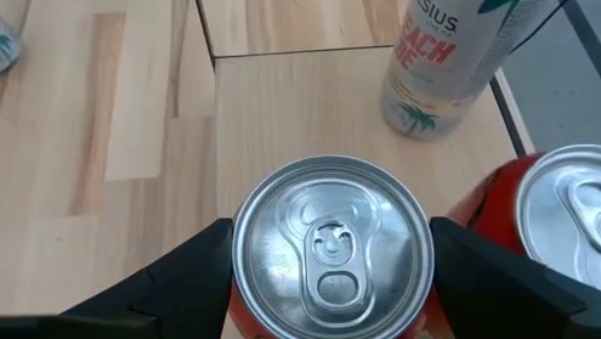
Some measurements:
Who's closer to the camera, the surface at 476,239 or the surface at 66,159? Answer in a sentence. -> Of the surface at 476,239 and the surface at 66,159, the camera is closer to the surface at 476,239.
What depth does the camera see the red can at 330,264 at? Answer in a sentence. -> The camera is separated from the red can at 330,264 by 100 millimeters.
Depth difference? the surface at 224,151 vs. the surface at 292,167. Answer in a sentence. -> The additional distance from the camera to the surface at 224,151, beyond the surface at 292,167, is 146 millimeters.
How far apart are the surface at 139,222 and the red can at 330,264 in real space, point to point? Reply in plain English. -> Straight-line distance, the surface at 139,222 to the red can at 330,264: 221 millimeters.
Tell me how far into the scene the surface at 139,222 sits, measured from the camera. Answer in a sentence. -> The distance from the camera to the surface at 139,222 is 282 millimeters.
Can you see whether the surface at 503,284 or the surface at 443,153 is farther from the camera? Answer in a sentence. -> Between the surface at 503,284 and the surface at 443,153, the greater distance from the camera belongs to the surface at 443,153.
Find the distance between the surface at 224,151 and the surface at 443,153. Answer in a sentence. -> From the surface at 224,151 to the surface at 443,153 it is 145 millimeters.
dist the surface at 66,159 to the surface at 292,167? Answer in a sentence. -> The surface at 292,167 lies at a distance from the surface at 66,159 of about 262 millimeters.
